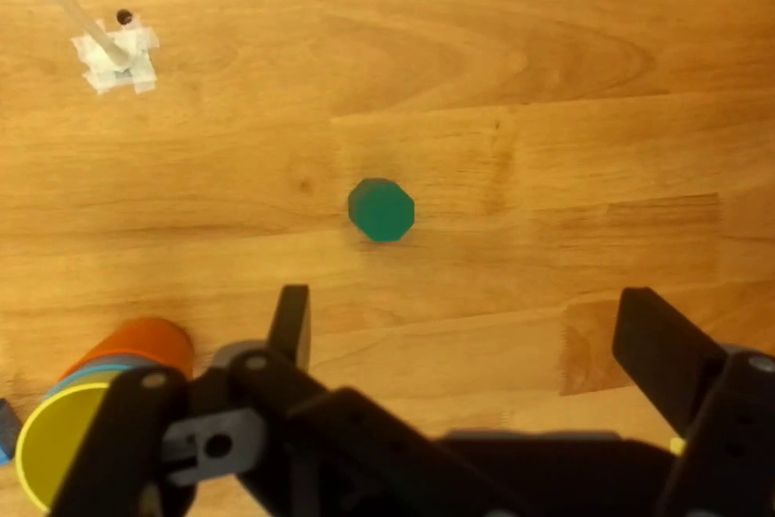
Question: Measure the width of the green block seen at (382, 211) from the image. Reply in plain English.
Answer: The estimated width of the green block seen at (382, 211) is 45 millimeters.

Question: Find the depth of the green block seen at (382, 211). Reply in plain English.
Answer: Measured from the camera, the green block seen at (382, 211) is 361 millimeters away.

